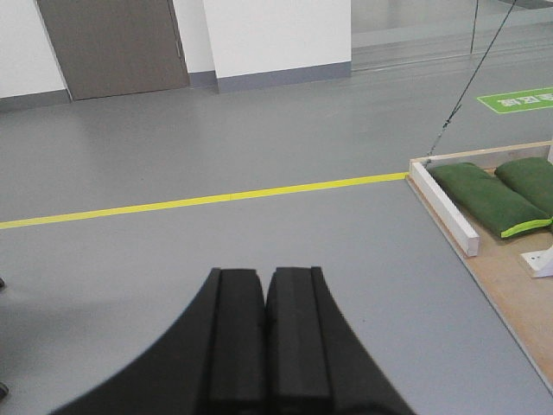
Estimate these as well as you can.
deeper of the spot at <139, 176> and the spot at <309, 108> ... spot at <309, 108>
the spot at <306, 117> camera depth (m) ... 2.5
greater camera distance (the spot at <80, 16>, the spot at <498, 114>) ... spot at <80, 16>
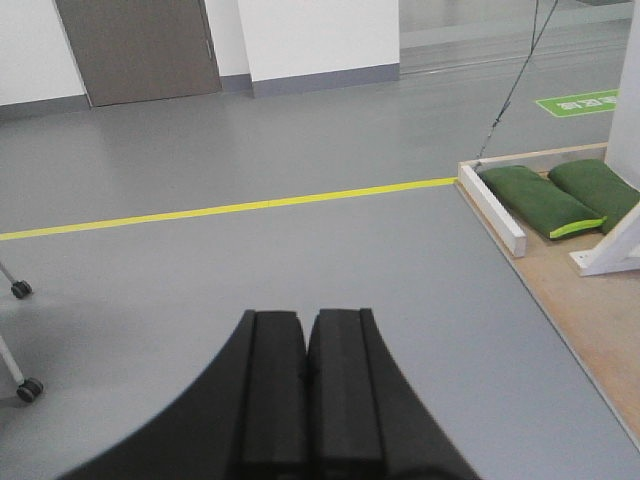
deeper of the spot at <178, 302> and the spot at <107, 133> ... spot at <107, 133>
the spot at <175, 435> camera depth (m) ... 0.1
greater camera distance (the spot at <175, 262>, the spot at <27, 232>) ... spot at <27, 232>
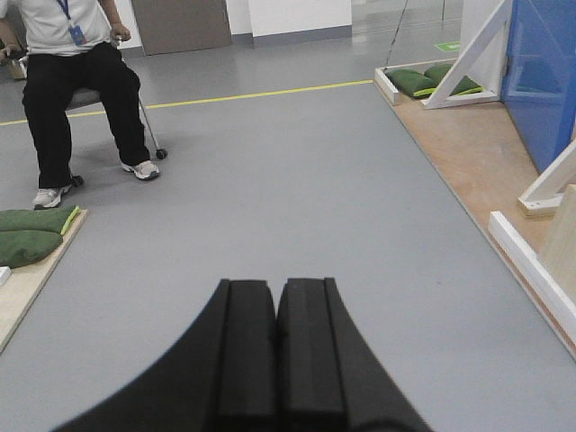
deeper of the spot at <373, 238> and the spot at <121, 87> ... spot at <121, 87>
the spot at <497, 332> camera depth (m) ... 1.2
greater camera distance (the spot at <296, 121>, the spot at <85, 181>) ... spot at <296, 121>
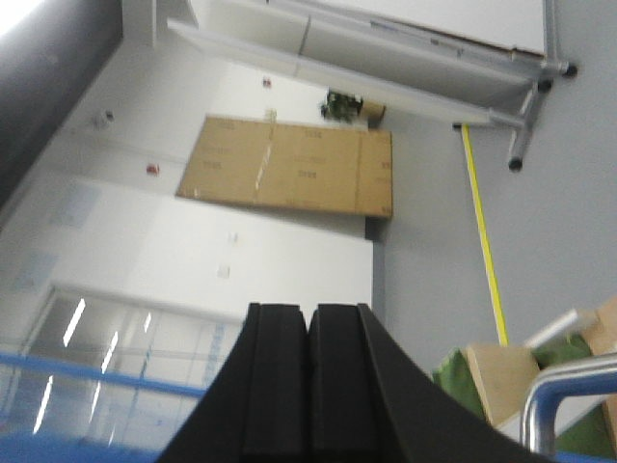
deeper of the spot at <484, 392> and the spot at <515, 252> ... spot at <515, 252>
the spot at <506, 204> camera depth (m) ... 2.2
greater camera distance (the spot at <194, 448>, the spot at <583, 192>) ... spot at <583, 192>
